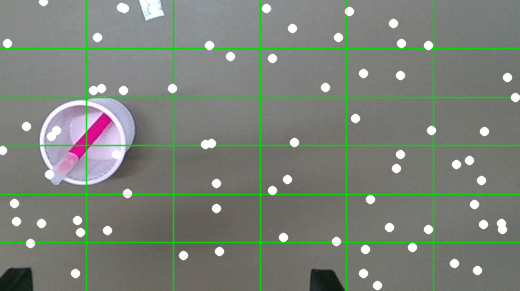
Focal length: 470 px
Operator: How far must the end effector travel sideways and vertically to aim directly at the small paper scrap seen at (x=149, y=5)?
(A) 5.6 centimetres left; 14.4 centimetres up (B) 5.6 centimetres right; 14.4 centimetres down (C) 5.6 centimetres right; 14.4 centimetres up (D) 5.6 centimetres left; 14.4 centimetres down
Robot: (A)
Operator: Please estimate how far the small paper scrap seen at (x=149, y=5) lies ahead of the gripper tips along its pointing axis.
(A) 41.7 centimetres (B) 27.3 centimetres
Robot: (A)
